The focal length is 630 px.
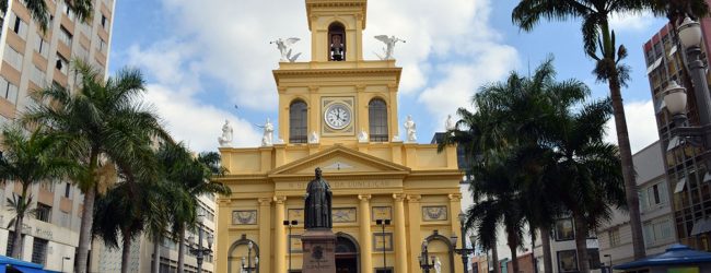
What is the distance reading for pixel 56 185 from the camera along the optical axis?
38.2 m

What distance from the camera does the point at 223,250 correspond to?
131 ft

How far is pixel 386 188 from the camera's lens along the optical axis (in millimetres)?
40531

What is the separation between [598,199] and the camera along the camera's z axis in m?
22.0

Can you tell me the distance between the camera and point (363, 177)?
133 ft

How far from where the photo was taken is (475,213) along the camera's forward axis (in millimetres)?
30625

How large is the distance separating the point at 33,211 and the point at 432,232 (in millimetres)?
23883

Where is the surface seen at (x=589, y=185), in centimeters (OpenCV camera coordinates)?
(796, 166, 2156)

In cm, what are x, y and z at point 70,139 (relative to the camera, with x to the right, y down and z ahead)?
(-963, 9, 2136)

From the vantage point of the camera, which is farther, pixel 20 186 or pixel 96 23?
pixel 96 23

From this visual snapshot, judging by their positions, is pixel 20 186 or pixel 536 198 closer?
pixel 536 198

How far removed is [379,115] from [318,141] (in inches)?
190

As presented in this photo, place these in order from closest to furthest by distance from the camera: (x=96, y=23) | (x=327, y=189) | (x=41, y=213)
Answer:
1. (x=327, y=189)
2. (x=41, y=213)
3. (x=96, y=23)

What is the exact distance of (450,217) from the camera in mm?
40688

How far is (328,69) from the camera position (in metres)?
44.2

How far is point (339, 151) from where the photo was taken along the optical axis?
40.7 meters

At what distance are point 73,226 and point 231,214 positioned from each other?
32.7 feet

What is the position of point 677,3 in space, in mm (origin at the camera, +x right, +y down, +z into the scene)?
(6679, -2755, 13109)

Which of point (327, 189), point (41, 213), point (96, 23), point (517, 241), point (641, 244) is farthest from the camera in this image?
point (96, 23)

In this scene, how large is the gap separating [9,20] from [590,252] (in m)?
45.0

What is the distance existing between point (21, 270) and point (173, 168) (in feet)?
57.6

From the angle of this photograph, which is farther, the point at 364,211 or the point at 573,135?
the point at 364,211

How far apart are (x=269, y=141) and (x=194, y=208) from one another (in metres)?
12.9
